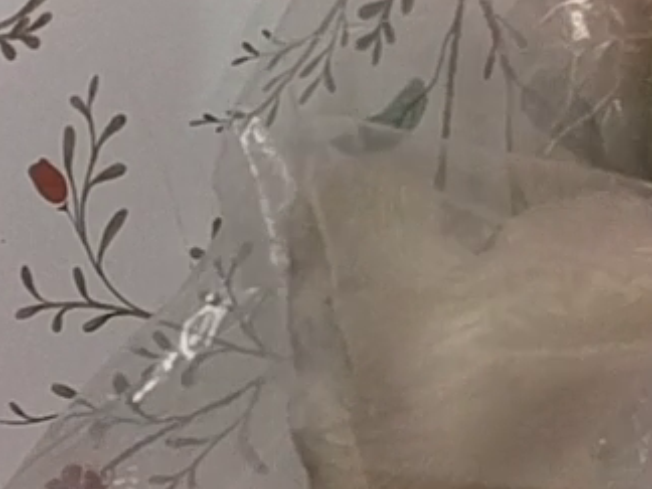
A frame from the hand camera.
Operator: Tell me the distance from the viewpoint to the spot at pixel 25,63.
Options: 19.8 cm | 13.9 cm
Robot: 13.9 cm
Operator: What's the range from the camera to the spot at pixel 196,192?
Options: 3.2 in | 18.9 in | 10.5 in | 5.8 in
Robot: 5.8 in
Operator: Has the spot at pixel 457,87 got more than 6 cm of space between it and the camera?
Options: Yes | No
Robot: Yes
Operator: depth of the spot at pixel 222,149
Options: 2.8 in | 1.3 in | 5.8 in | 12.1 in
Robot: 5.8 in
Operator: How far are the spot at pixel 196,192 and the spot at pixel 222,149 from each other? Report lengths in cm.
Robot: 1.1 cm
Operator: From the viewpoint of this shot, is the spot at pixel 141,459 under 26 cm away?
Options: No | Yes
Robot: Yes
